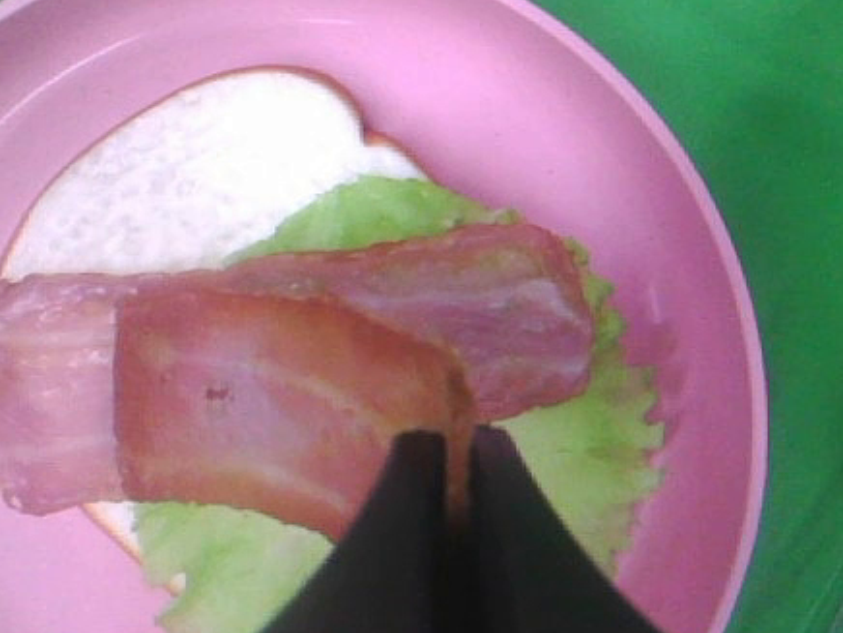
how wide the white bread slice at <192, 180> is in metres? 0.036 m
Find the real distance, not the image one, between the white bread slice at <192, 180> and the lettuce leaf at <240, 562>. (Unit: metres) 0.080 m
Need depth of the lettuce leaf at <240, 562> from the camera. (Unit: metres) 0.201 m
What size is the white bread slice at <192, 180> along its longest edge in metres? 0.081 m
